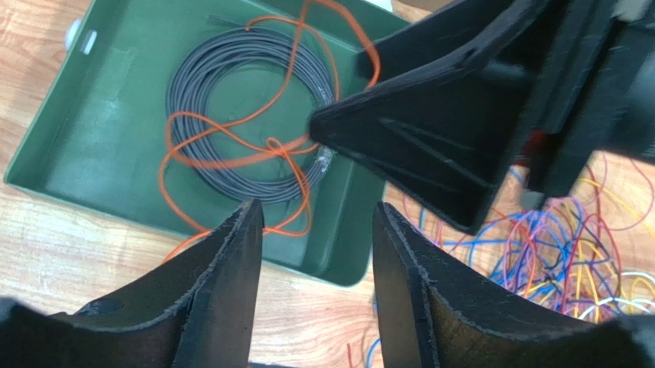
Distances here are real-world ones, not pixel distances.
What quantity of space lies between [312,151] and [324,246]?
6.8 centimetres

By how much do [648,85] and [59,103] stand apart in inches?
10.66

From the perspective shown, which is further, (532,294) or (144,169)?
(532,294)

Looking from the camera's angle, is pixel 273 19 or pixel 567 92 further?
pixel 273 19

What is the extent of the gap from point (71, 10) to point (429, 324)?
32.6cm

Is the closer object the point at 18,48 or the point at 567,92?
the point at 567,92

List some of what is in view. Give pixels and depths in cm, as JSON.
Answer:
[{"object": "shared green tray", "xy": [116, 92], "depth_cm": 31.4}]

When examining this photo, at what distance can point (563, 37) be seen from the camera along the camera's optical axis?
0.428 feet

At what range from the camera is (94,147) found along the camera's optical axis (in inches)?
12.02

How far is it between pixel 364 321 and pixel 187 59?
221 mm

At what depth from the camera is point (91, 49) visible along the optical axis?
28.5 cm

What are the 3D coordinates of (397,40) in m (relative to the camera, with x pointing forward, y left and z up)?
(0.235, -0.033, 0.069)

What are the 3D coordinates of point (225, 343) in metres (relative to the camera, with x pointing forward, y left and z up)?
(0.090, 0.018, -0.028)

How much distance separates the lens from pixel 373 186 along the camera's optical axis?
332mm

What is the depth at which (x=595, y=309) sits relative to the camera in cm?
44.1

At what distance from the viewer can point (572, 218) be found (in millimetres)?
449

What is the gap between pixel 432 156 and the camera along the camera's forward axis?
0.184 meters

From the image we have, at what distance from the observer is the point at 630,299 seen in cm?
46.2
